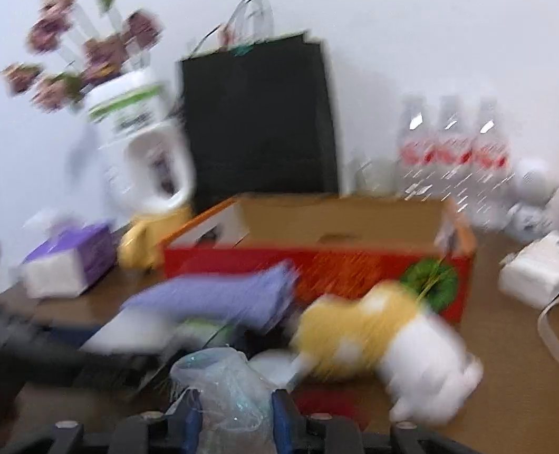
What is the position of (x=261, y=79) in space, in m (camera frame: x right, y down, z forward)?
(-0.024, -0.242, 0.609)

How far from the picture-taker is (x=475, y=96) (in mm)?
586

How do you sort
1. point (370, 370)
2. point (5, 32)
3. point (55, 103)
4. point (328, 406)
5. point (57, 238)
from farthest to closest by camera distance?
1. point (5, 32)
2. point (55, 103)
3. point (57, 238)
4. point (370, 370)
5. point (328, 406)

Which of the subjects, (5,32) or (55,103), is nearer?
(55,103)

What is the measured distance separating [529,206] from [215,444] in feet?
2.05

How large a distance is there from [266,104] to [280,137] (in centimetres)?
6.0

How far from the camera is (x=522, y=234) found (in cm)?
56.7

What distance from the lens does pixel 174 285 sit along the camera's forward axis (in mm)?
368

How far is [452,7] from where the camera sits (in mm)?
549

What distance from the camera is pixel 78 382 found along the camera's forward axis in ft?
0.59

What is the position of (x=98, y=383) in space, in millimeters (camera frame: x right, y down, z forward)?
(-101, 85, 189)

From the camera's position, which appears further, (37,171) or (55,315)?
(37,171)

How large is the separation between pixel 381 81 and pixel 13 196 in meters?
1.16

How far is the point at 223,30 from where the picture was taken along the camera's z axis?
644 mm

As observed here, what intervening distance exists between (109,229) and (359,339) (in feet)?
1.50

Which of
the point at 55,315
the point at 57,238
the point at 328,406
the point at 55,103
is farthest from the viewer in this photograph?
the point at 55,103

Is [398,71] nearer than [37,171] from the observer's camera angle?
Yes

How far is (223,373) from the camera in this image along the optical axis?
12.8 cm

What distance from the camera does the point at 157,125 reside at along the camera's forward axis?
509 millimetres

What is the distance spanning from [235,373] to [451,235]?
39.7cm

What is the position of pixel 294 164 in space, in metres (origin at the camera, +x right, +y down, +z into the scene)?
(0.024, -0.100, 0.624)

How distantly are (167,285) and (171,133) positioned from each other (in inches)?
9.88

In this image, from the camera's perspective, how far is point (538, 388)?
0.24m
